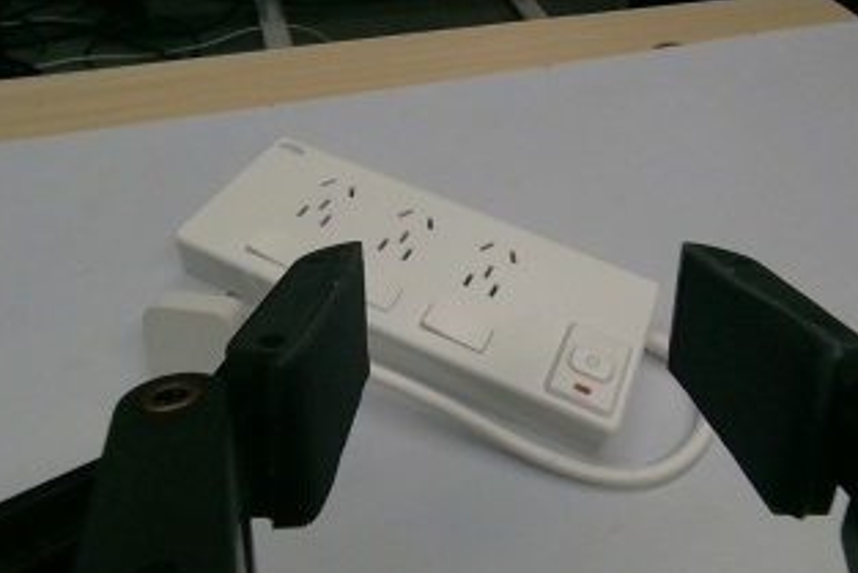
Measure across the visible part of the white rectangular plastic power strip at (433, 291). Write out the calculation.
Real size ≈ 20.9 cm
Opposite edges: (211, 203), (634, 372)
Size in pixels = √((634 − 211)² + (372 − 203)²) = 456 px
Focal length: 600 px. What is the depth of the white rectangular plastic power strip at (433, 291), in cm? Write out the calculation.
Depth = focal length × real size / size in pixels = 600 × 20.9 / 456 = 27.5 cm
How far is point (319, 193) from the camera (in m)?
0.29
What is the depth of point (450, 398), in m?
0.26
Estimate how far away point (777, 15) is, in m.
0.61
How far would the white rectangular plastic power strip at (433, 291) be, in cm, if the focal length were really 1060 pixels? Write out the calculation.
Depth = focal length × real size / size in pixels = 1060 × 20.9 / 456 = 48.6 cm
